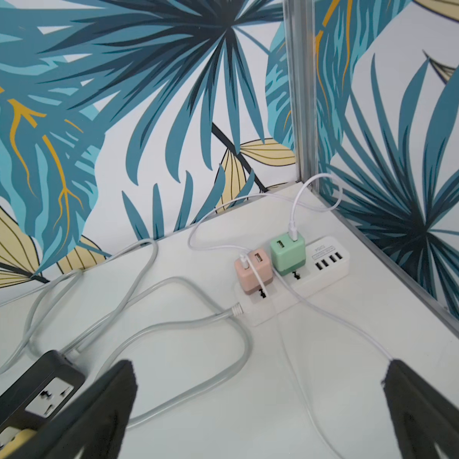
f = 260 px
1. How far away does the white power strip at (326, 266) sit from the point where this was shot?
33.7 cm
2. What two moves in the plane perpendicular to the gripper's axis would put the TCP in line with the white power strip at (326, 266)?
right by 8.7 cm, down by 10.7 cm
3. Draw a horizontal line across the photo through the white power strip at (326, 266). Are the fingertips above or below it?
below
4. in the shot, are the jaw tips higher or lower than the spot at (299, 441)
higher
